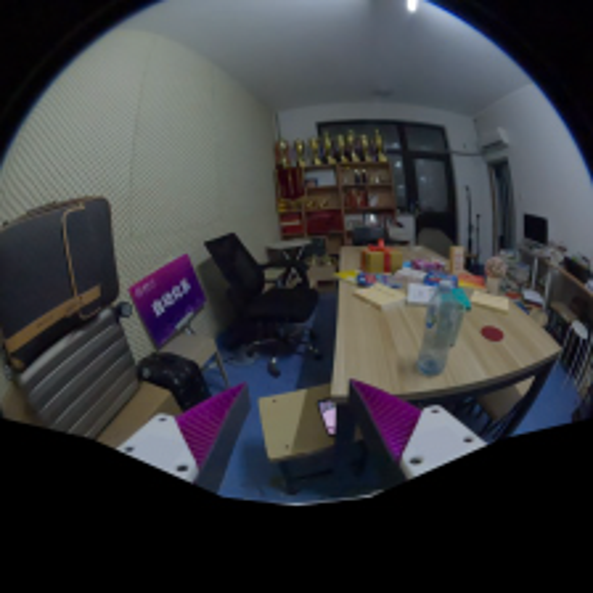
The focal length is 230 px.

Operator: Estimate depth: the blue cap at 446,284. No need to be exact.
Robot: 41 cm
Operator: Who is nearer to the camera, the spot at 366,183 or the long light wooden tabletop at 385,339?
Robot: the long light wooden tabletop at 385,339
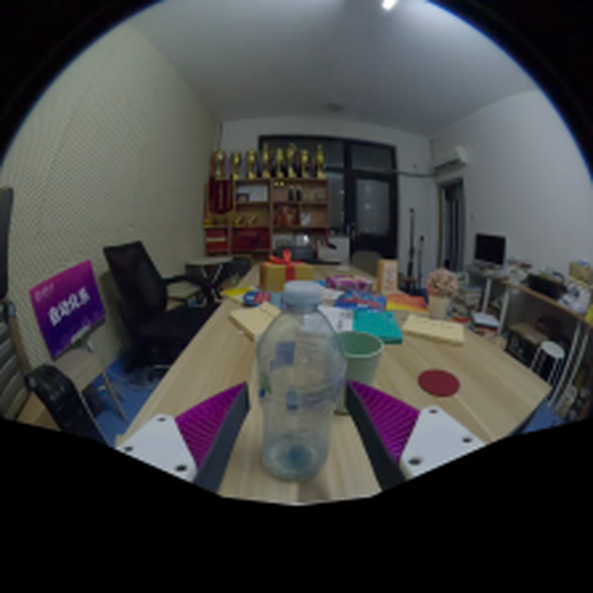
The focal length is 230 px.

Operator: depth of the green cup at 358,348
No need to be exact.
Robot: 35 cm
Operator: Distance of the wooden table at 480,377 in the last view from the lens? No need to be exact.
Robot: 34 cm
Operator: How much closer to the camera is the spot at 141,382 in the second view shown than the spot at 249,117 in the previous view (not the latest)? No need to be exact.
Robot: 93 cm
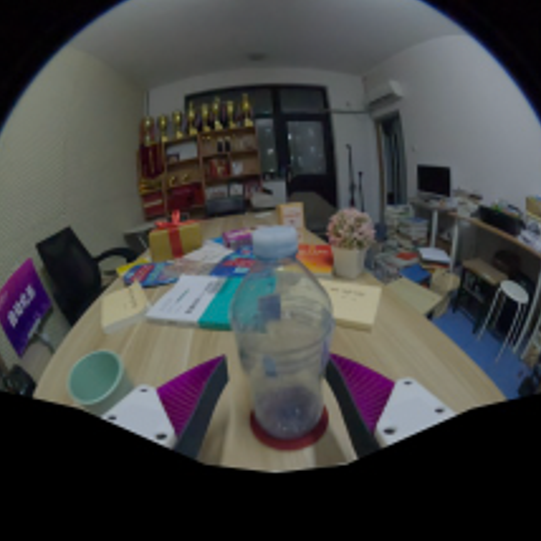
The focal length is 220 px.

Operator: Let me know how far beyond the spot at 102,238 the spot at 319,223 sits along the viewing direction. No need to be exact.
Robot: 87 cm
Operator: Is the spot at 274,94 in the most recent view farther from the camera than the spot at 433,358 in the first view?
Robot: yes
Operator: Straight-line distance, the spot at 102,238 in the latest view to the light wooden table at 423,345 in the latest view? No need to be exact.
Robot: 263 cm
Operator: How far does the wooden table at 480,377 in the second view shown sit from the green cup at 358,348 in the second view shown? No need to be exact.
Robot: 30 cm
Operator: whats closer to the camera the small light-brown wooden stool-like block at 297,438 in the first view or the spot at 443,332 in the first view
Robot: the spot at 443,332 in the first view
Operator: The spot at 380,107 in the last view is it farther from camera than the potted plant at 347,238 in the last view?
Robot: yes
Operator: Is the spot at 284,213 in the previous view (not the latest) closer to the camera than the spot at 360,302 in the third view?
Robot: no
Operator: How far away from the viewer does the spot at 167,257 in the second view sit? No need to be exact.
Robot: 221 cm
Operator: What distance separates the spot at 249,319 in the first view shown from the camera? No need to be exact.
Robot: 162 cm
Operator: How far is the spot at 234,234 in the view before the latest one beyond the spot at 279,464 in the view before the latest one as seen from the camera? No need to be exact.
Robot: 302 cm
